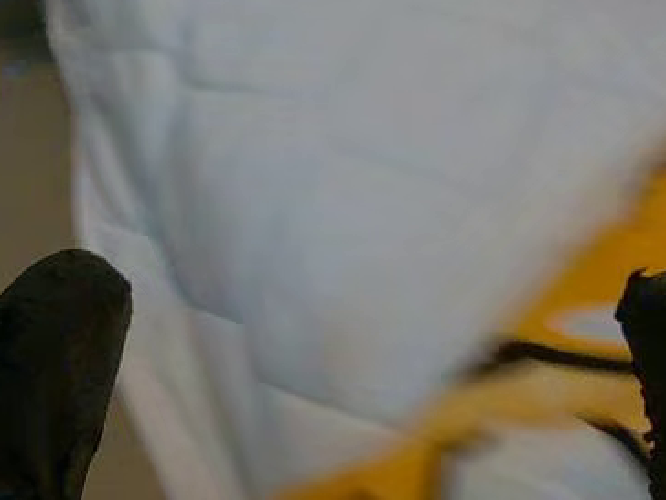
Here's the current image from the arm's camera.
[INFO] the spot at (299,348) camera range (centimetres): 27
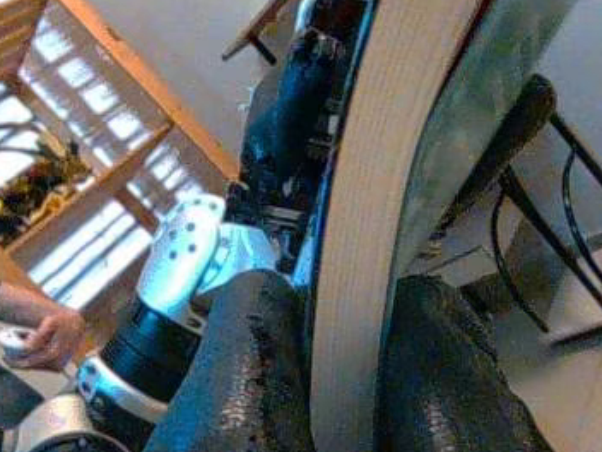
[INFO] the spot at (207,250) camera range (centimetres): 32
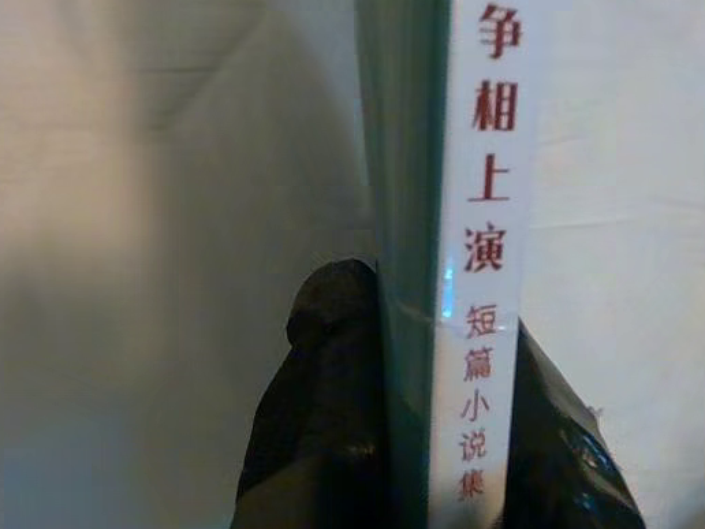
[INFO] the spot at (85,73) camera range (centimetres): 12
